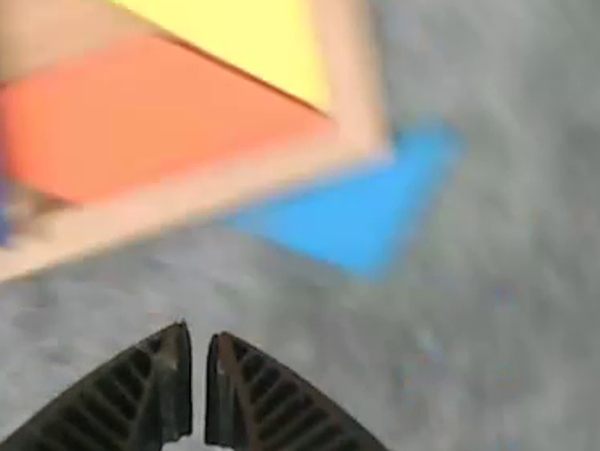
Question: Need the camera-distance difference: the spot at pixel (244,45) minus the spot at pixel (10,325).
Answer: Around -1.0in

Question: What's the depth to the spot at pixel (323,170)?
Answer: Around 5.7in

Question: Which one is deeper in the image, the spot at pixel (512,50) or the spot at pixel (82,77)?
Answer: The spot at pixel (512,50)

